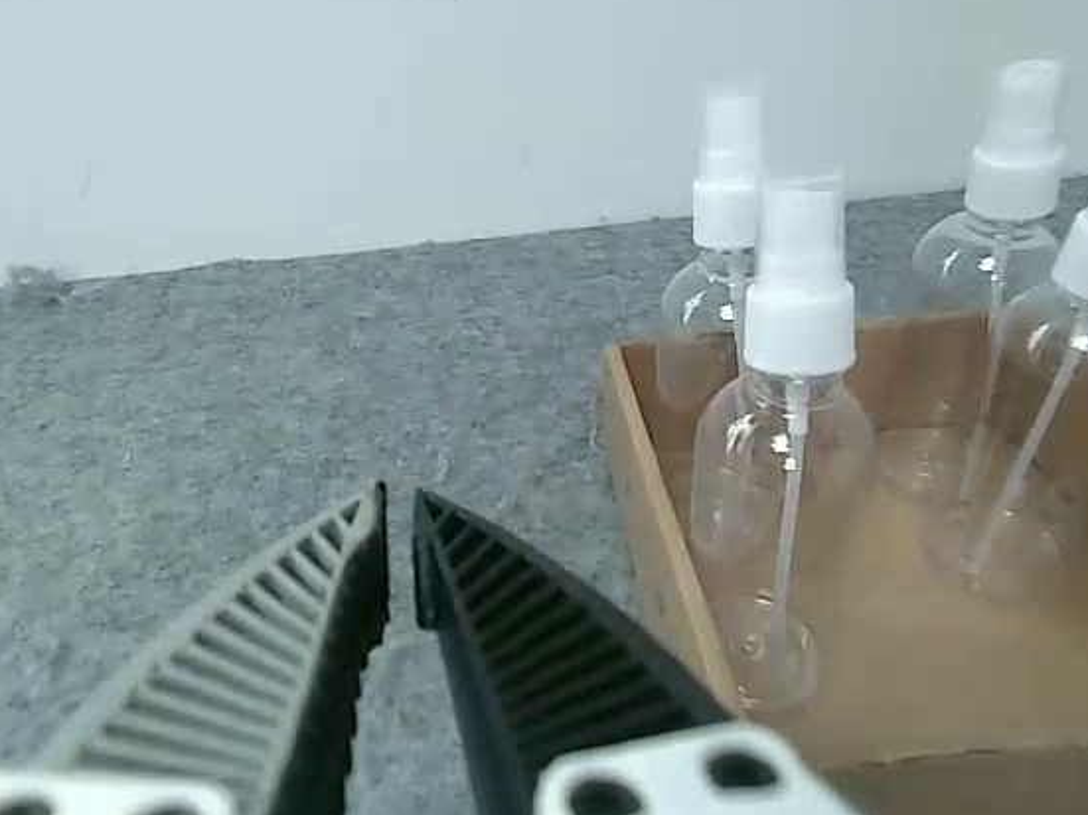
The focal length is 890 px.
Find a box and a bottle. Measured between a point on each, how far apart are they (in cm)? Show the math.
Box: pixel (962, 705), depth ≈ 27.1 cm
Bottle: pixel (782, 456), depth ≈ 21.7 cm
Difference across the image ≈ 10.9 cm
Depth difference = 27.1 - 21.7 = 5.4 cm
Straight-line distance = sqrt(difference across the image^2 + depth difference^2) = sqrt(10.9^2 + 5.4^2) = 12.2 cm
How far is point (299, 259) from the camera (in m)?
0.529
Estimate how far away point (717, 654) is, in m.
0.217
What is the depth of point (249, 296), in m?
0.495
